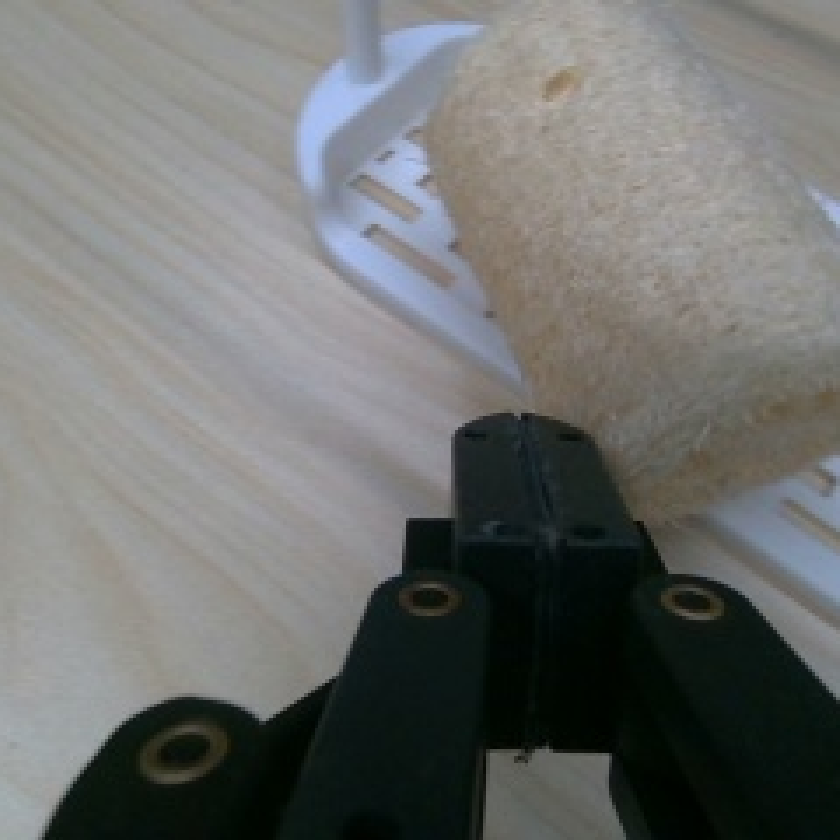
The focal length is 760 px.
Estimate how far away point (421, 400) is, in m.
0.142
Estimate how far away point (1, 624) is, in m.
0.123
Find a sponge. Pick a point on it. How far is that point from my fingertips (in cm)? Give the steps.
Where the fingertips would meet: pixel (499, 464), depth ≈ 11.2 cm
Sponge: pixel (715, 337), depth ≈ 10.0 cm
Ahead = object depth - fingertip depth = 10.0 - 11.2 = -1.2 cm
Right of the fingertips ≈ 2.7 cm
Down from the fingertips ≈ -1.7 cm
Distance = sqrt(ahead^2 + right^2 + down^2) = sqrt((-1.2)^2 + 2.7^2 + (-1.7)^2) = 3.4 cm
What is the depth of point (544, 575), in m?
0.075
